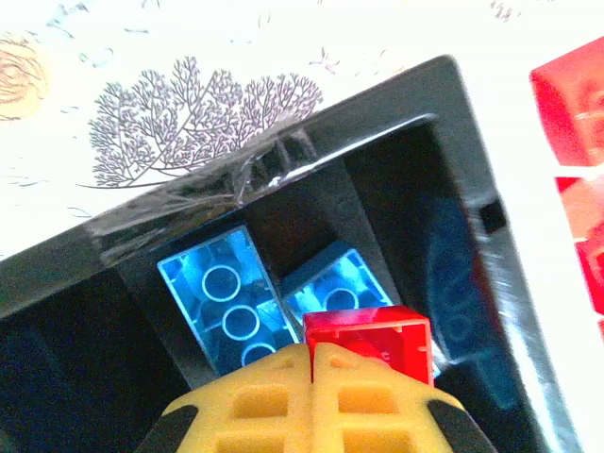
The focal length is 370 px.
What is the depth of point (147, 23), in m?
0.13
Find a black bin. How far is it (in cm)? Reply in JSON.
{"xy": [377, 105], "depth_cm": 7.0}
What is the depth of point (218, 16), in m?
0.13
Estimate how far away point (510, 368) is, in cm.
9.2
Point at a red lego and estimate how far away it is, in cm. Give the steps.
Pixel: (373, 334)
Edges: (304, 322), (432, 348)
Size in the image = √((432 - 304)² + (348 - 322)²) = 131 px
Physical size ≈ 3.3 cm
Distance = focal length · physical size / size in the image = 370 · 3.3 / 131 = 9.3 cm
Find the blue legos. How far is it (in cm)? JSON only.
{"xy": [222, 297], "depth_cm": 12.6}
